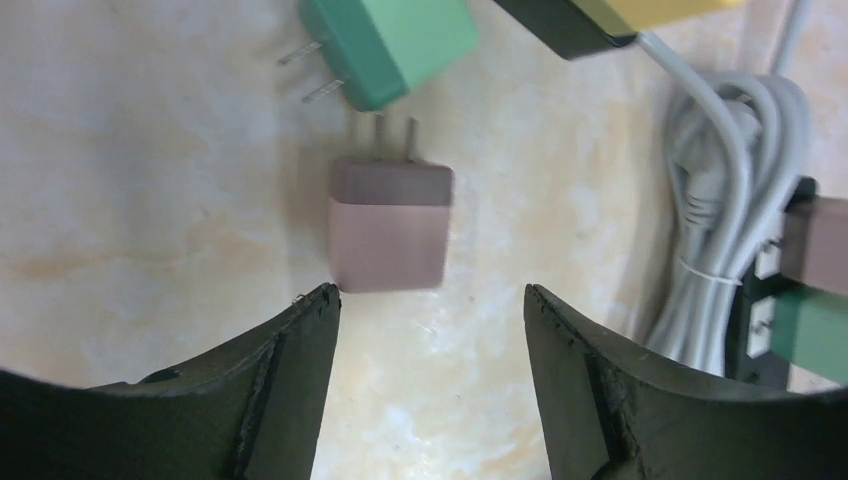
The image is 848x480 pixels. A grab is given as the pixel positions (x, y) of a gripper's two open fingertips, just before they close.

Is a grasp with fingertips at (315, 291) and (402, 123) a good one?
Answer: Yes

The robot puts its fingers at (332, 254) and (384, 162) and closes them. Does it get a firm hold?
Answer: No

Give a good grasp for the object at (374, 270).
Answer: [[291, 218], [451, 217]]

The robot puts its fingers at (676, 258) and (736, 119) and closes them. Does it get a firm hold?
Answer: No

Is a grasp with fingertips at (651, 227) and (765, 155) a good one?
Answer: Yes

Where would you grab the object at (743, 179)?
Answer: [[644, 155], [777, 47]]

